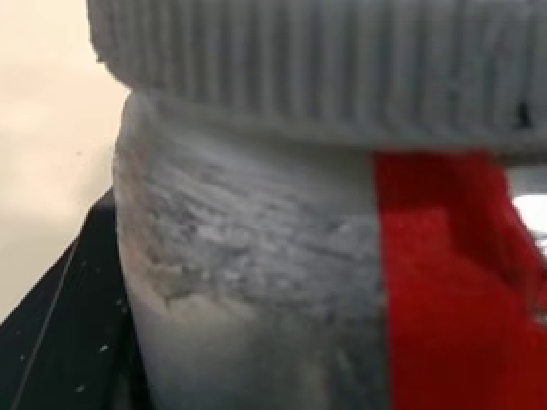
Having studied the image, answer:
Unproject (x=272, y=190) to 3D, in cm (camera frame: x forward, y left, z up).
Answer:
(5.6, 0.0, 0.1)

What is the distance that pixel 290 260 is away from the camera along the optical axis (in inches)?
2.22

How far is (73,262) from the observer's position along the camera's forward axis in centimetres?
7.5

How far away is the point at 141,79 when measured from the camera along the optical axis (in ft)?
0.189

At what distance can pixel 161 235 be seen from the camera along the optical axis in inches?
2.35

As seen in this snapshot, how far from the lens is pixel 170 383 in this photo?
2.47 inches

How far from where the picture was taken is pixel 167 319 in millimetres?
61

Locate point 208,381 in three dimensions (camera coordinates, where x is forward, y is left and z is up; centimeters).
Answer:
(6.0, 0.5, -1.3)

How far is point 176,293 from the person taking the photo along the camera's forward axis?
0.196ft

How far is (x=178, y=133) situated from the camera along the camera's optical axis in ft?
0.191
